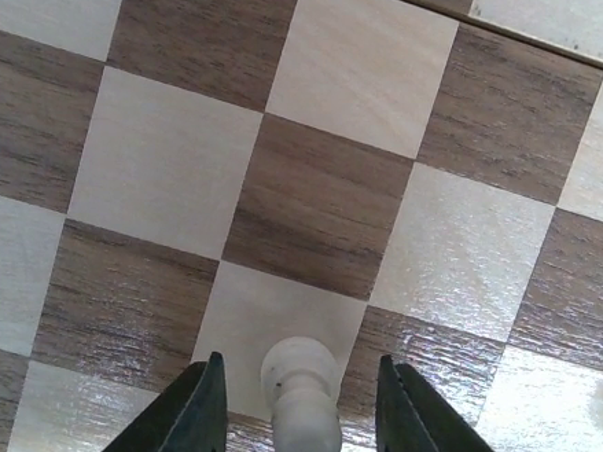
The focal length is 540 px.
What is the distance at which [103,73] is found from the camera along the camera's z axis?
99 millimetres

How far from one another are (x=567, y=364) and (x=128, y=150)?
100 mm

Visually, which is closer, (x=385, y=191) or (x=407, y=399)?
(x=407, y=399)

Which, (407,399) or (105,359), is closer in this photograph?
(407,399)

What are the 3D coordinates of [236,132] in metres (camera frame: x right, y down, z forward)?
(-0.012, -0.018, 0.102)

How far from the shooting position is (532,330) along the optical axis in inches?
4.41

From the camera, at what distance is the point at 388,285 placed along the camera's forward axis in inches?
4.28

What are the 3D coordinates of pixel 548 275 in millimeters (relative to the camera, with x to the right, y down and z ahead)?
(51, 10, 110)

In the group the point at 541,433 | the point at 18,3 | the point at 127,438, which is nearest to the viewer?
the point at 127,438

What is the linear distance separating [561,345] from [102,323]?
0.094 meters

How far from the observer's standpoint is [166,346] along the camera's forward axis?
0.355 feet

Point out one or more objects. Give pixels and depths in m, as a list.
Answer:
- upright pale pawn [301, 419]: 0.089 m

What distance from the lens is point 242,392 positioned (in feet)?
0.363

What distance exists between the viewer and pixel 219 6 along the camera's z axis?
3.85 inches

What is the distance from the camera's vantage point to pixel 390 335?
11.0 cm

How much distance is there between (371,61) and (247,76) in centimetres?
2.4

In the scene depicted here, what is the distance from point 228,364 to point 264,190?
0.118 feet

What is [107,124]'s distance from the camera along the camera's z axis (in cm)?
10.0
